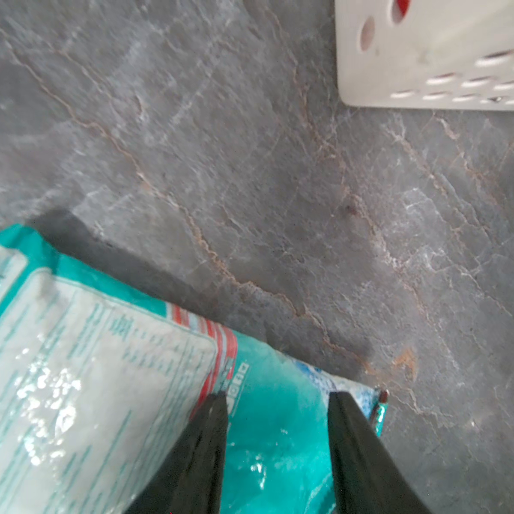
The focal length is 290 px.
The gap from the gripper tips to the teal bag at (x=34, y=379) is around 0.067m.
